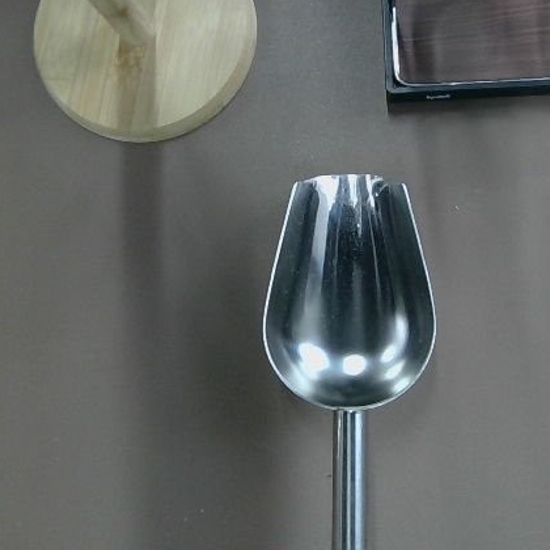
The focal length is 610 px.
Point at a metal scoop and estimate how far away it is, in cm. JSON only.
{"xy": [350, 326], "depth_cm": 35.9}
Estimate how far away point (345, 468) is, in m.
0.324
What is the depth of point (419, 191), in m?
0.394
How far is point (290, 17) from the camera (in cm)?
41.6
